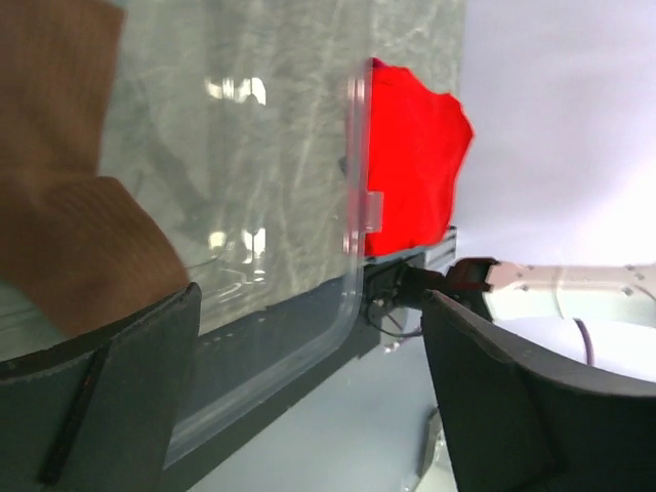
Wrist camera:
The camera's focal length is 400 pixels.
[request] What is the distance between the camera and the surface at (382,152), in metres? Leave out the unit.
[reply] 0.451
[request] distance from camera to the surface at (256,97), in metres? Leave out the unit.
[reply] 0.336
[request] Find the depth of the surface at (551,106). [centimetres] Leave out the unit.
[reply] 70.6
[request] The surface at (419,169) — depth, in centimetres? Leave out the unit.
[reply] 52.6
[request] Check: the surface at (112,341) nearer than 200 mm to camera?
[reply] yep
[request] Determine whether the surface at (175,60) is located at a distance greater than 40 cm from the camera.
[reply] nope
